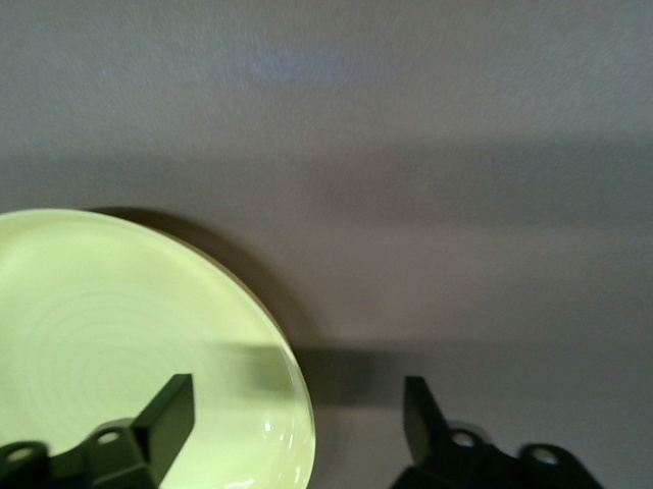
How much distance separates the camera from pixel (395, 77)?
133mm.
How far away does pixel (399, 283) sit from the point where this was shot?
154mm.
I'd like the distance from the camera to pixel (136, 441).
111mm.
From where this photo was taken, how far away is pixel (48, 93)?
144mm.
